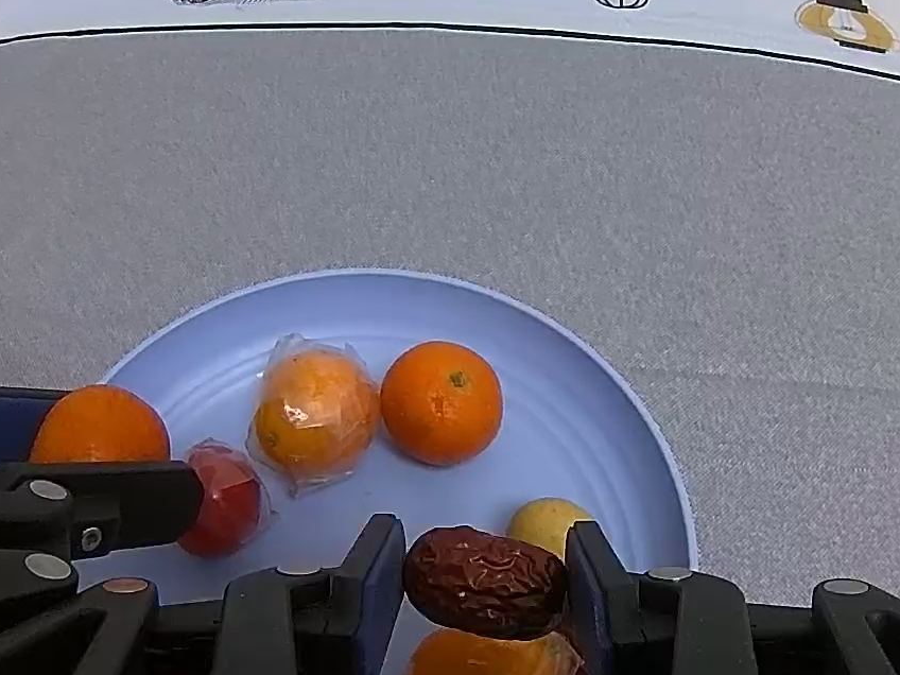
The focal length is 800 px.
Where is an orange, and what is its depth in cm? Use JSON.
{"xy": [443, 403], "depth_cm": 23.3}
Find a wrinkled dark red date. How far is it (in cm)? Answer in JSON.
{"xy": [472, 581], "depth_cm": 13.5}
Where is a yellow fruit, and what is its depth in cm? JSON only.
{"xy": [543, 519], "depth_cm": 22.0}
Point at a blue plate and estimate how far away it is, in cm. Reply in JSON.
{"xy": [578, 437], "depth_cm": 25.0}
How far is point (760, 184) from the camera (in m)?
0.333
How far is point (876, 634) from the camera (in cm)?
8.2
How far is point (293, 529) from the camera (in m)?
0.238
